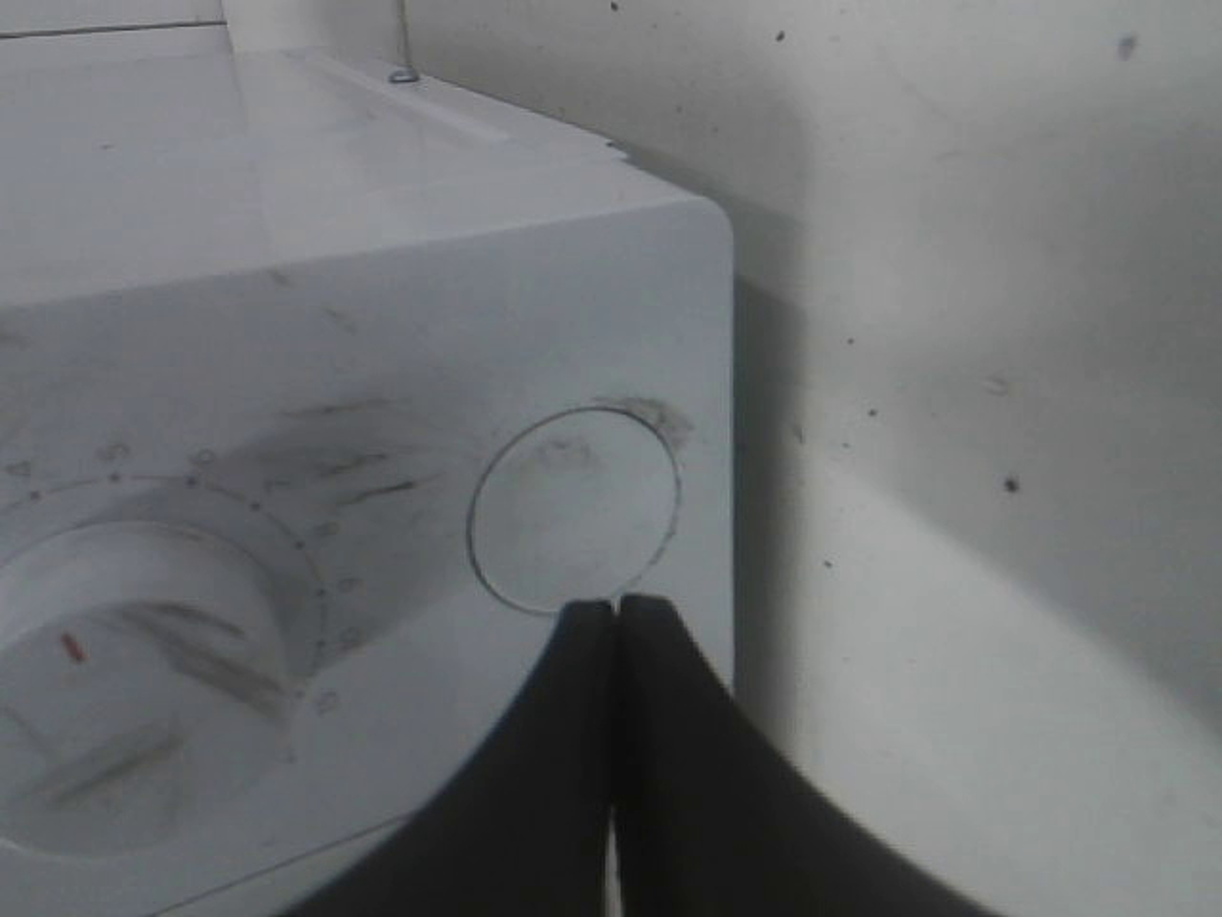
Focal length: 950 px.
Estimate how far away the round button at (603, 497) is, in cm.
15.5
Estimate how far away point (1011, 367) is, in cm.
12.1
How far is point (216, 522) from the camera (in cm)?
12.3
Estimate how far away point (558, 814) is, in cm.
7.2
